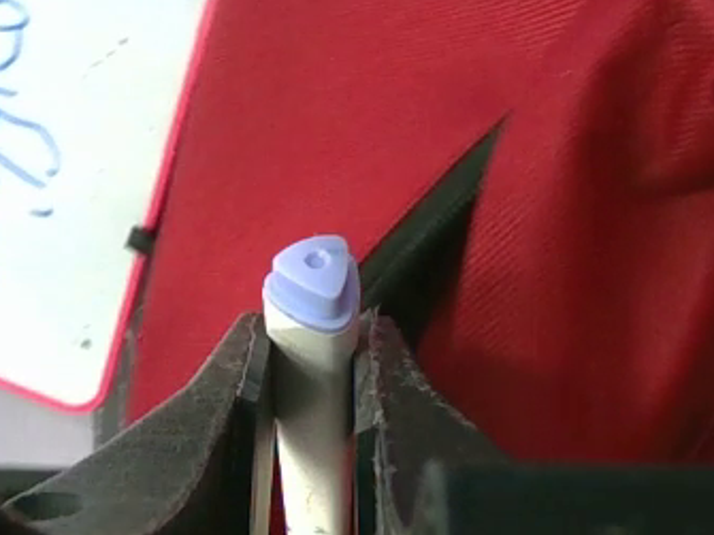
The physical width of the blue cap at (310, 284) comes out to 1.3 cm.
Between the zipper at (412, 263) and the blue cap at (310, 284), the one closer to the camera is the blue cap.
